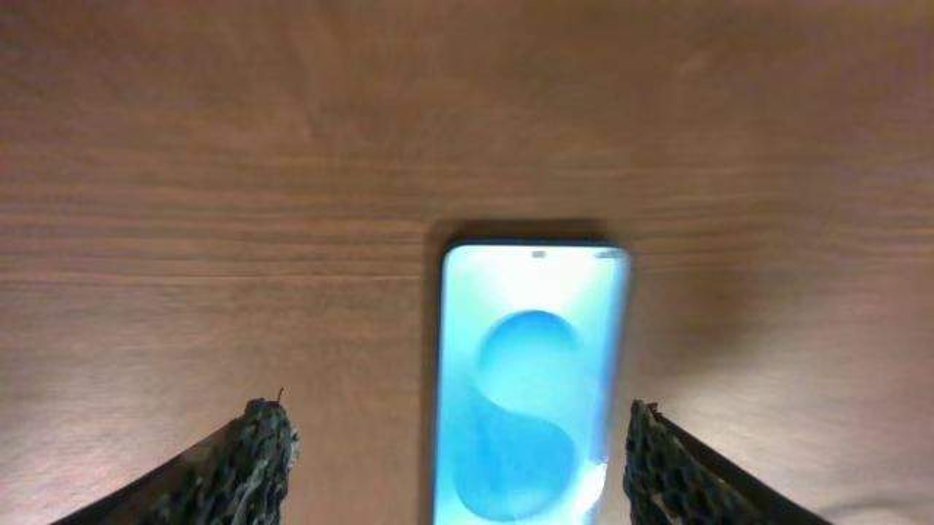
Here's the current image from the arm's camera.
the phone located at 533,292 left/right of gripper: right
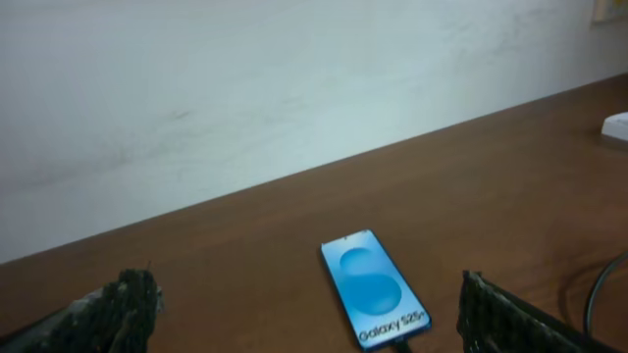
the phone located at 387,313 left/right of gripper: right
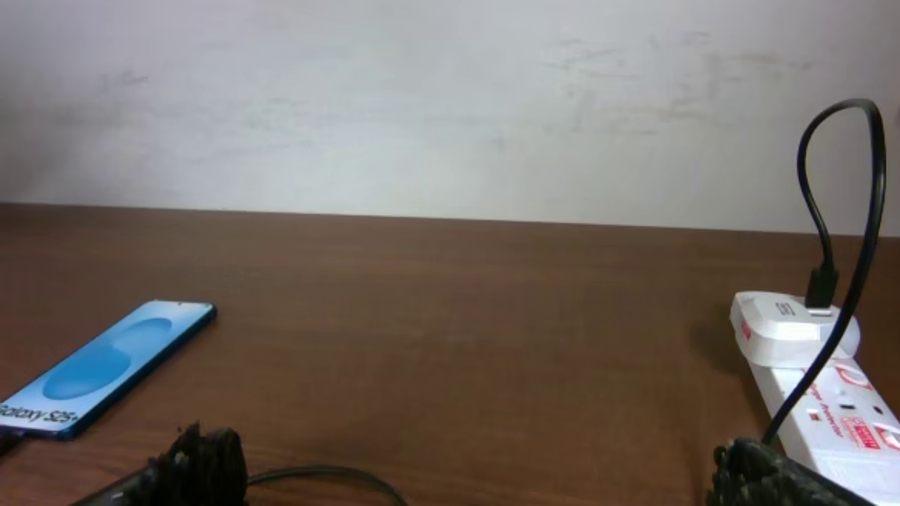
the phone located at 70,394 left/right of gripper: left
